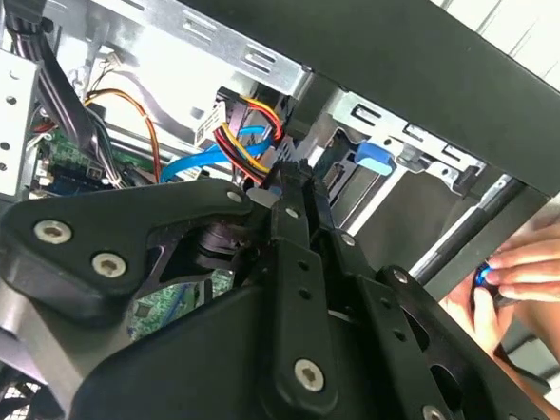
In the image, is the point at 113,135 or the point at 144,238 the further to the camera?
the point at 113,135

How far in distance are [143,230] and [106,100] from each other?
24.9 centimetres

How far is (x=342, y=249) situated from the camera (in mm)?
120

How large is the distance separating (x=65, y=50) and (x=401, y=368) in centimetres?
24.0

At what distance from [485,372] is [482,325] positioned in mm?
390

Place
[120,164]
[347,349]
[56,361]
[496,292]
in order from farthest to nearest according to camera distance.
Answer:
1. [496,292]
2. [120,164]
3. [347,349]
4. [56,361]

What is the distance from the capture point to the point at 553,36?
313 millimetres

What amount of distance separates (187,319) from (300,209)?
0.07m

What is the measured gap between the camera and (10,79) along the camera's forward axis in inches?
5.08

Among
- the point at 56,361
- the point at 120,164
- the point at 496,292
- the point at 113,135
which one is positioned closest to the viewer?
the point at 56,361

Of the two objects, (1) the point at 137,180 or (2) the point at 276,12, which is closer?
(2) the point at 276,12

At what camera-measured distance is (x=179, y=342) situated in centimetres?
6.5

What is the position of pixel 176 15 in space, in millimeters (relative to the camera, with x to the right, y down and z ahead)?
(-33, -61, 117)

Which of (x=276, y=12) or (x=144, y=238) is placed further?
(x=276, y=12)

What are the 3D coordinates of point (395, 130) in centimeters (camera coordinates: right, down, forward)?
(4.6, -3.2, 15.2)

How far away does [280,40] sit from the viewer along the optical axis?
4.87 inches

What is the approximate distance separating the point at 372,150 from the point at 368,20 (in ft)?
0.19

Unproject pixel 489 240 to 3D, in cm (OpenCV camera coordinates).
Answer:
(10.4, 1.5, 18.8)

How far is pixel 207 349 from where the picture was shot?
67mm

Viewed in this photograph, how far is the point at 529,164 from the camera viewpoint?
164mm

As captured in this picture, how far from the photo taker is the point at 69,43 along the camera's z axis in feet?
0.70

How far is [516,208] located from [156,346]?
17.7 centimetres

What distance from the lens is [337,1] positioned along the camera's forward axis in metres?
0.12
